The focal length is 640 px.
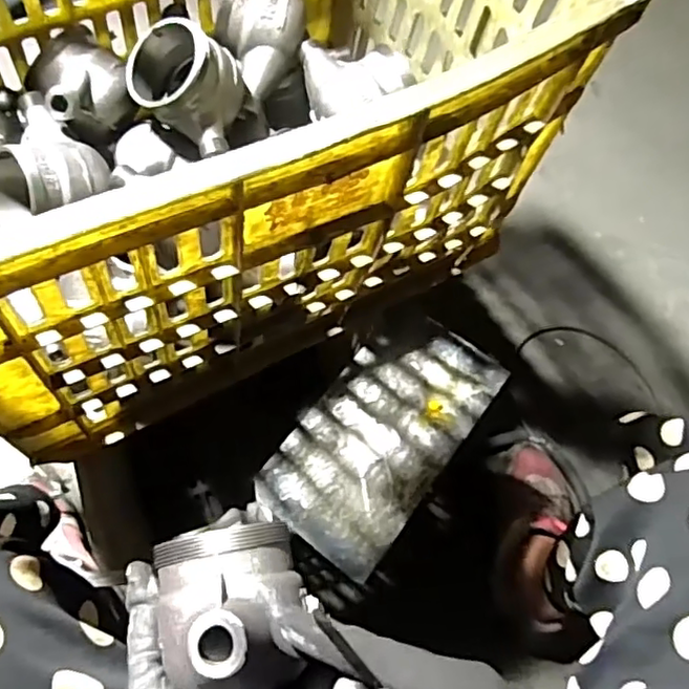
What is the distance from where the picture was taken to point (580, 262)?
104.5 centimetres

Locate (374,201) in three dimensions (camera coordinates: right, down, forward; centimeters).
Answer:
(1.6, -9.2, 41.1)

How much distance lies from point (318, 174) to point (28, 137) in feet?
0.990

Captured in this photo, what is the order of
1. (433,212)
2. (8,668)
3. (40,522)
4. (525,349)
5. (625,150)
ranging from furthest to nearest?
(625,150) > (525,349) > (40,522) > (433,212) > (8,668)

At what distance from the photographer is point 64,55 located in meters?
0.520

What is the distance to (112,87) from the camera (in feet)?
1.739

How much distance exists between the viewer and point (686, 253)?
108.9 centimetres

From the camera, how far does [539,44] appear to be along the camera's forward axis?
36.4 centimetres

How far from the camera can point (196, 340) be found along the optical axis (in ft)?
1.559

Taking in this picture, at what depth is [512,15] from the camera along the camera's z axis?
51.3cm

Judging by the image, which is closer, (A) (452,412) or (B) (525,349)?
(A) (452,412)

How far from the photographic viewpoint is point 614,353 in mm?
969

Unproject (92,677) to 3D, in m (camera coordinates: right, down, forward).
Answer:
(-0.139, 0.180, 0.338)

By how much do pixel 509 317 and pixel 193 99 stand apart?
60.1 centimetres

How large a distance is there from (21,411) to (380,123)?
0.310 meters

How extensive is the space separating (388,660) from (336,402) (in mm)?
304

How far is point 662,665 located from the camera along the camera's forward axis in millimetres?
420

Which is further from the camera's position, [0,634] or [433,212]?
[433,212]

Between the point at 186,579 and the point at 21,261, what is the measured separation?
0.184m

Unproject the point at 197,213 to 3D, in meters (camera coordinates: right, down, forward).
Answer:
(-0.078, -0.068, 0.322)

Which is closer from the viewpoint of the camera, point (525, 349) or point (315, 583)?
point (315, 583)

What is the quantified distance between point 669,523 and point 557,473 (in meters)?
0.391

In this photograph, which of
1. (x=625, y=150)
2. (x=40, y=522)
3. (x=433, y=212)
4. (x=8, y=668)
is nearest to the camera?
(x=8, y=668)
